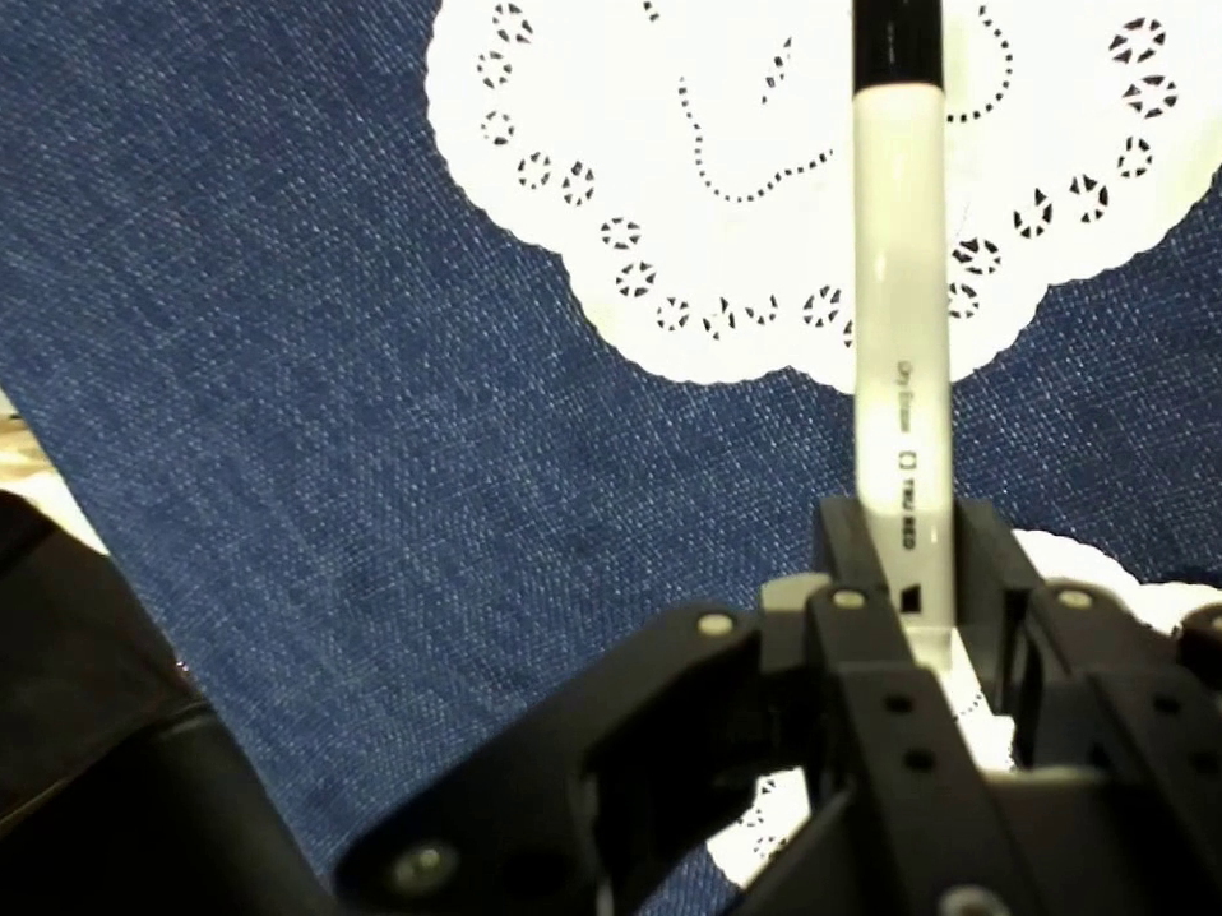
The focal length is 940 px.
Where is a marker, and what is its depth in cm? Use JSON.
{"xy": [906, 422], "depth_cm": 16.3}
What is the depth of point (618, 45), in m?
0.276
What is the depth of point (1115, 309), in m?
0.289
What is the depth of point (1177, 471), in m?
0.309
